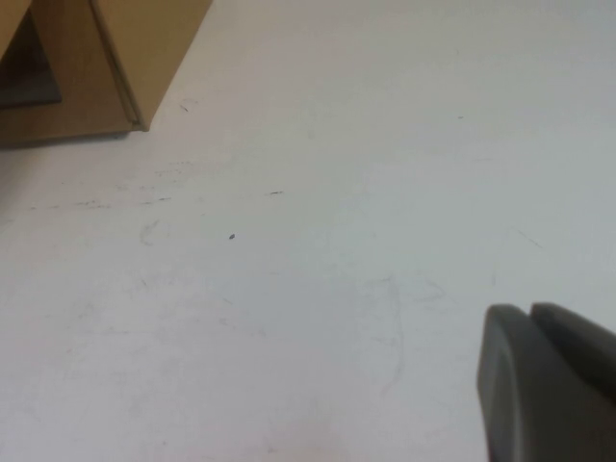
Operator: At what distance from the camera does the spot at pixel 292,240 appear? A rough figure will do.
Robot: Roughly 35 centimetres from the viewpoint.
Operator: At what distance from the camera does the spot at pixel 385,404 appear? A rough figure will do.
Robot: Roughly 26 centimetres from the viewpoint.
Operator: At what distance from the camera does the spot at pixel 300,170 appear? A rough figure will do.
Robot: Roughly 41 centimetres from the viewpoint.
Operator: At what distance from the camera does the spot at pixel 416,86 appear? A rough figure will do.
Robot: Roughly 48 centimetres from the viewpoint.
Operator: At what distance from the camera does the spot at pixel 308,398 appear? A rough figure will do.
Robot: Roughly 27 centimetres from the viewpoint.
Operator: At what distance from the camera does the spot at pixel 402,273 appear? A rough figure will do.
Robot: Roughly 32 centimetres from the viewpoint.
